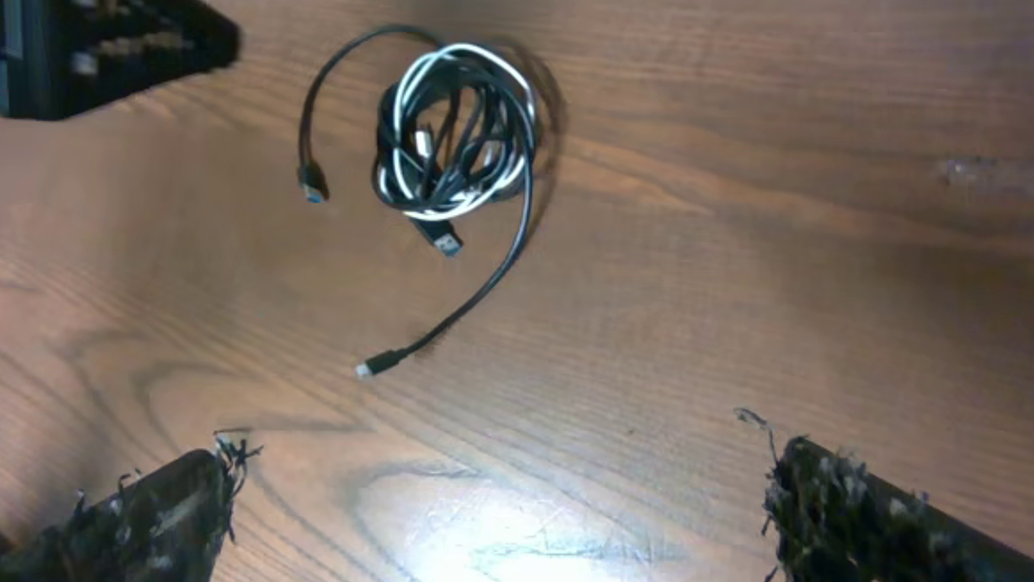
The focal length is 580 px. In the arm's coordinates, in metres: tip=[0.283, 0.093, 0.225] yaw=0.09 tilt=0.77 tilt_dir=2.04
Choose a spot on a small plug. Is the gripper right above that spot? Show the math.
Small plug: pixel (310, 178)
Where the gripper would land: (639, 471)
Gap right in the picture ≈ -0.219 m
Gap up in the picture ≈ 0.201 m
Picture right, in the arm's axes = (cos(yaw), sin(yaw)) = (cos(0.09), sin(0.09)) = (0.996, 0.090)
Picture up, in the arm's axes = (-sin(yaw), cos(yaw)) = (-0.090, 0.996)
Move = gap right * picture right + gap up * picture up = -0.219 * (0.996, 0.090) + 0.201 * (-0.090, 0.996) = (-0.236, 0.180) m
Target = tip + move = (0.283, 0.093) + (-0.236, 0.180) = (0.047, 0.273) m
Distance to move = sqrt((-0.236)^2 + 0.180^2) = 0.297 m
Lined up (within 0.02 m)? 0.297 >= 0.02, so no
